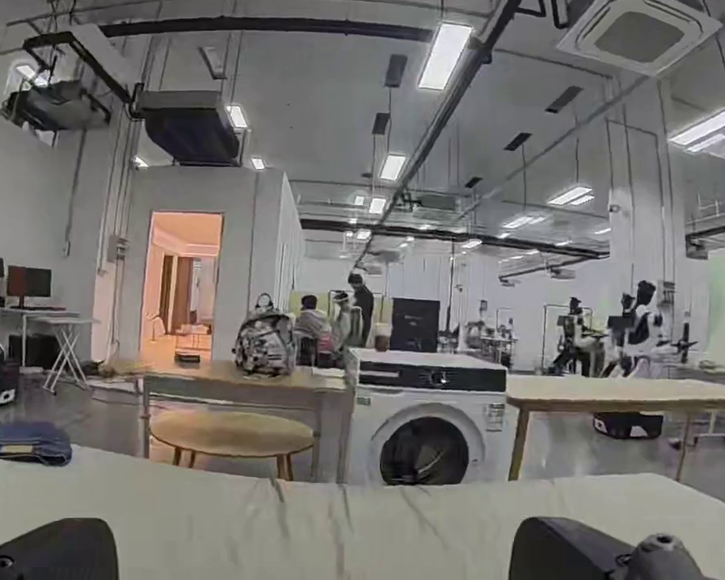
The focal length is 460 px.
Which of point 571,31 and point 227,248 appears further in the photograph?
point 227,248

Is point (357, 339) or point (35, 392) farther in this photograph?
point (357, 339)

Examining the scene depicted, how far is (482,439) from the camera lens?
1.691 meters

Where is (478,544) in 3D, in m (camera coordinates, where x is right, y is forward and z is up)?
(0.239, 0.803, -0.496)

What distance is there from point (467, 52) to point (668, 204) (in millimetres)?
4287

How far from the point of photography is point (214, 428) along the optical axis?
1956 mm

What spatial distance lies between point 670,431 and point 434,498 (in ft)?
15.079

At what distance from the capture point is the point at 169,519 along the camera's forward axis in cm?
75.9

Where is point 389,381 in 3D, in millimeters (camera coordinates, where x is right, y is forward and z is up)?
(103, 1662, -334)

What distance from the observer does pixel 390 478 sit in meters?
1.697

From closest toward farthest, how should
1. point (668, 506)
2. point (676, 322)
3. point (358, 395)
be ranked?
point (668, 506), point (358, 395), point (676, 322)

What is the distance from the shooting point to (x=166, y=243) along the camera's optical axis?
266.25 inches

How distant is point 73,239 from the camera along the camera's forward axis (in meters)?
5.516

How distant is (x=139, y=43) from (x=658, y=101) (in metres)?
8.182

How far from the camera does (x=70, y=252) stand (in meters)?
5.487

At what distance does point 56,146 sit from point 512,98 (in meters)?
7.775

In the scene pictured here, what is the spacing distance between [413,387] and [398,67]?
702.2 cm

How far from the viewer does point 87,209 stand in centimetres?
559.3

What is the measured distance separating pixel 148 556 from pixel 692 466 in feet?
13.170

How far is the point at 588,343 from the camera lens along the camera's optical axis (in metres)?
6.529

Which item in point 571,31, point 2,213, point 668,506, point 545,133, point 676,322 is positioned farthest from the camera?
point 545,133

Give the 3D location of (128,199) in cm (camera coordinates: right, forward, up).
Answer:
(-349.3, 625.0, 141.2)

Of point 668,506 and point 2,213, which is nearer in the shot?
point 668,506
